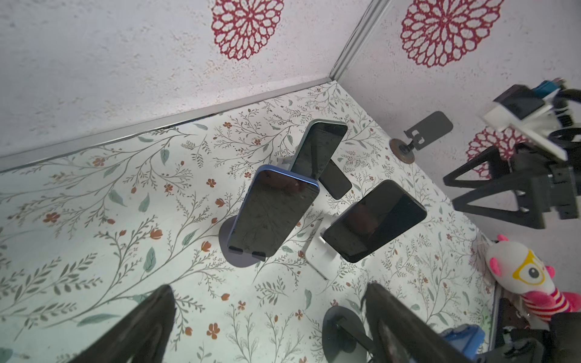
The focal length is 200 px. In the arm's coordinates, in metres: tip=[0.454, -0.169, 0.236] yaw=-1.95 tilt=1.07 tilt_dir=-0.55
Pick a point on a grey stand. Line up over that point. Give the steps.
Grey stand: at (243, 261)
Spot straight below the gripper: (220, 314)
Offset right in the picture ≈ 0.027 m
Offset up in the picture ≈ 0.068 m
Picture right, in the arm's axes = (cos(yaw), sin(yaw)) = (cos(-1.95), sin(-1.95)) = (-0.370, -0.929)
Picture up, in the arm's axes = (-sin(yaw), cos(yaw)) = (0.929, -0.370)
Move = offset right * picture right + offset up * picture up = 0.027 * (-0.370, -0.929) + 0.068 * (0.929, -0.370) = (0.053, -0.050) m
New position = tip + move = (0.454, -0.169) + (0.053, -0.050) = (0.507, -0.219) m
Distance to move = sqrt(0.053^2 + (-0.050)^2) = 0.073 m
Lined up already (within 0.02 m)? 0.073 >= 0.02, so no
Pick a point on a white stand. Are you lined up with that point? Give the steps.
White stand: at (321, 256)
Spot straight below the gripper: (220, 314)
Offset right in the picture ≈ 0.171 m
Offset up in the picture ≈ 0.084 m
Picture right, in the arm's axes = (cos(yaw), sin(yaw)) = (cos(-1.95), sin(-1.95)) = (-0.370, -0.929)
Picture up, in the arm's axes = (-sin(yaw), cos(yaw)) = (0.929, -0.370)
Move = offset right * picture right + offset up * picture up = 0.171 * (-0.370, -0.929) + 0.084 * (0.929, -0.370) = (0.015, -0.190) m
New position = tip + move = (0.454, -0.169) + (0.015, -0.190) = (0.469, -0.359) m
Distance to move = sqrt(0.015^2 + (-0.190)^2) = 0.191 m
Lined up (within 0.02 m)? 0.191 >= 0.02, so no
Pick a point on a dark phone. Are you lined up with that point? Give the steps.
Dark phone: at (333, 179)
Spot straight below the gripper: (220, 314)
Offset right in the picture ≈ 0.231 m
Offset up in the picture ≈ 0.255 m
Picture right, in the arm's axes = (cos(yaw), sin(yaw)) = (cos(-1.95), sin(-1.95)) = (-0.370, -0.929)
Picture up, in the arm's axes = (-sin(yaw), cos(yaw)) = (0.929, -0.370)
Move = offset right * picture right + offset up * picture up = 0.231 * (-0.370, -0.929) + 0.255 * (0.929, -0.370) = (0.151, -0.309) m
New position = tip + move = (0.454, -0.169) + (0.151, -0.309) = (0.605, -0.478) m
Distance to move = sqrt(0.151^2 + (-0.309)^2) = 0.344 m
Lined up (within 0.02 m)? 0.344 >= 0.02, so no
